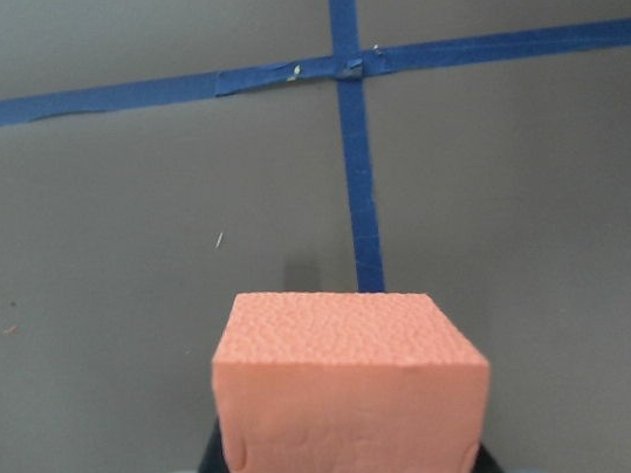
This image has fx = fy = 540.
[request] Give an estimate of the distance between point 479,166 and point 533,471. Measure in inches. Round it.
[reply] 5 inches.
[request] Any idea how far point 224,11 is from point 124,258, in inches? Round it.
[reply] 4 inches.
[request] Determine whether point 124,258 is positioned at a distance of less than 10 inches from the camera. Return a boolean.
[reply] True
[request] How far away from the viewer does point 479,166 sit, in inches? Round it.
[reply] 8 inches.
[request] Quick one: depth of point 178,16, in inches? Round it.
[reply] 8 inches.
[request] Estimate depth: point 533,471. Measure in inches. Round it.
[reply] 8 inches.
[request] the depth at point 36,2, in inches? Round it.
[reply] 8 inches.
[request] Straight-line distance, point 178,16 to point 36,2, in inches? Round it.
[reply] 2 inches.
